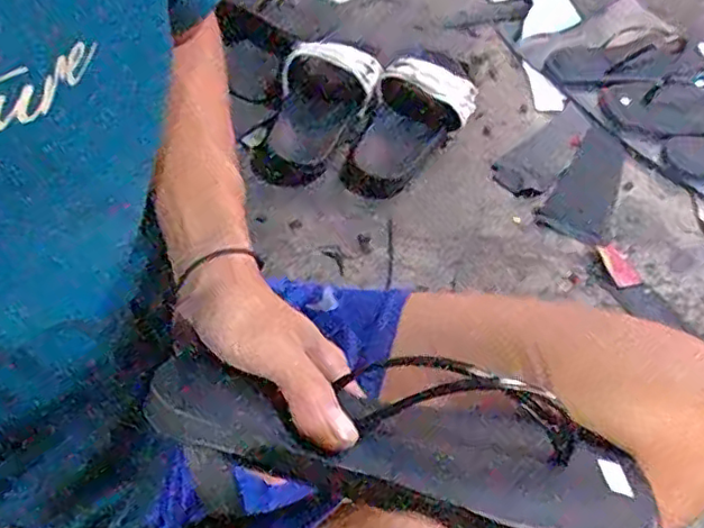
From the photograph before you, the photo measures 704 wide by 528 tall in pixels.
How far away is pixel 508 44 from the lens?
3.166ft

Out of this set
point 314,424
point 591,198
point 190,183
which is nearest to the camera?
point 314,424

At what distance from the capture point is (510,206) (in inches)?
30.78

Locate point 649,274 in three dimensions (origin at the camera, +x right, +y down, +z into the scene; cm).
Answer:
(33.7, 1.2, 73.0)

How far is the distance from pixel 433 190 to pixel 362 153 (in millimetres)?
99

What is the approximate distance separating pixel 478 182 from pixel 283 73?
0.909 feet

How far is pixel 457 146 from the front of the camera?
833mm

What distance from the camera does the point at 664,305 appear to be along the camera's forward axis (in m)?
0.709

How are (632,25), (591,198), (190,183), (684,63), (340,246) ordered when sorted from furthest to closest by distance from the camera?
(632,25) > (684,63) > (591,198) > (340,246) > (190,183)

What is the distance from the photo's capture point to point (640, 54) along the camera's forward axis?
3.032 feet

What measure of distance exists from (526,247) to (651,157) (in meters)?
0.250

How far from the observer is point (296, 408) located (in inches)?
11.64

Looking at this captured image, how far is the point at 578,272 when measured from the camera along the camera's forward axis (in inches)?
28.38

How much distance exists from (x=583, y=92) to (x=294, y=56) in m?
0.401

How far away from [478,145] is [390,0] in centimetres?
32.7

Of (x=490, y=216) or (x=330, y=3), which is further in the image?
(x=330, y=3)

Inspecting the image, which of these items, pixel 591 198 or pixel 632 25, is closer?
pixel 591 198

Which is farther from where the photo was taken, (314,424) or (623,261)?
(623,261)

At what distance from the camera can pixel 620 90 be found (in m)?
0.896

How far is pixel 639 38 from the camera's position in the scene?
3.130 ft

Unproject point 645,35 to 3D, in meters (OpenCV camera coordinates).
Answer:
(0.434, -0.339, 0.954)

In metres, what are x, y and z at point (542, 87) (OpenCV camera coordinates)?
(0.270, -0.250, 0.921)

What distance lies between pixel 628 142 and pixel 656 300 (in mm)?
248
